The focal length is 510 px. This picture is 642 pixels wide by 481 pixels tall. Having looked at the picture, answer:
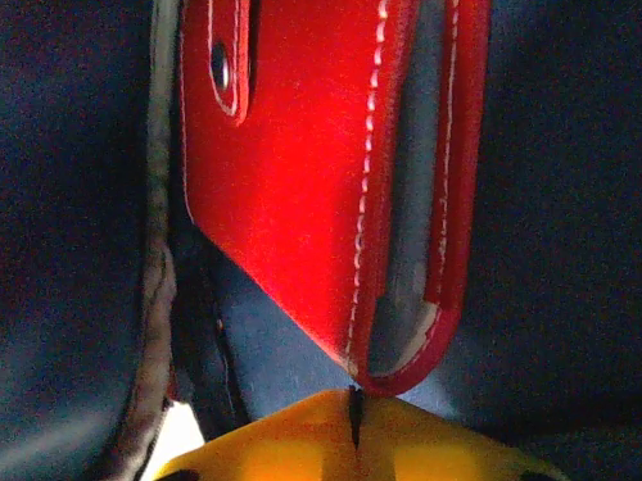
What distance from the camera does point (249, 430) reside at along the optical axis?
7.5 centimetres

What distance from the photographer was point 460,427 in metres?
0.07

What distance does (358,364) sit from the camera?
9.2cm

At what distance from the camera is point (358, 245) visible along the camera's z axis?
0.09 m

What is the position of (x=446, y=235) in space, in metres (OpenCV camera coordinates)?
(0.023, -0.001, 0.091)

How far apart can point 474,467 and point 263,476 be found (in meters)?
0.03

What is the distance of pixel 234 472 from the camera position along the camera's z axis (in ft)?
0.21

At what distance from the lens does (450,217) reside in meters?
0.09

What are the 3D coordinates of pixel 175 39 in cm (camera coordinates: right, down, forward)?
(-4.3, -6.0, 15.1)

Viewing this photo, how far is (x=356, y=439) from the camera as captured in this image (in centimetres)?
7.3

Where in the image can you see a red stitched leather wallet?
(316, 148)

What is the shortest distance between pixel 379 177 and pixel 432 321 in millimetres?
32

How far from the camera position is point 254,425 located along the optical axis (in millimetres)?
77
